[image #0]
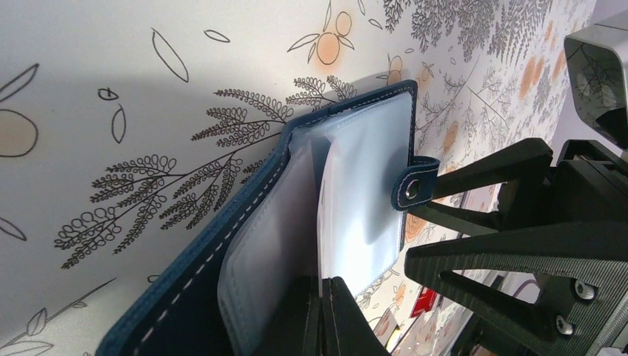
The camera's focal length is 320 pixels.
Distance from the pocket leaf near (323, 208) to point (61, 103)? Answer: roughly 7.6 cm
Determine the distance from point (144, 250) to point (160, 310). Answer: roughly 2.2 cm
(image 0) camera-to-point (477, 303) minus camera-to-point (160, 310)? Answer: roughly 7.3 cm
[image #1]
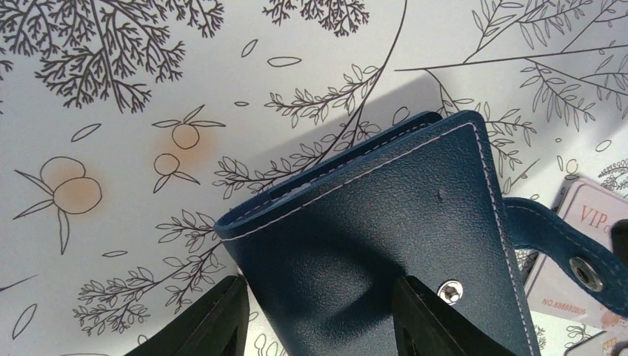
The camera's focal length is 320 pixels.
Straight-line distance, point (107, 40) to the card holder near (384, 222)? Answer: roughly 8.3 cm
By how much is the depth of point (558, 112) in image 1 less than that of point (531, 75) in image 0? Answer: 21.3 cm
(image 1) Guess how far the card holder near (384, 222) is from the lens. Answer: roughly 8.9 cm
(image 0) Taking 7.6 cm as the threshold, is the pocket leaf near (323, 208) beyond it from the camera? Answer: yes
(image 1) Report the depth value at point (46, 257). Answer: roughly 8.1 cm
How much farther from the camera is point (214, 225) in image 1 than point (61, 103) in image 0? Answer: 2.3 cm
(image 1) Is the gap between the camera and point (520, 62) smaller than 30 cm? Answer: yes
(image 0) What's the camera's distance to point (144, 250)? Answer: roughly 8.5 cm
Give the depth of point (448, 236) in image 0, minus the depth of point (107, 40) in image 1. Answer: 20.9 cm
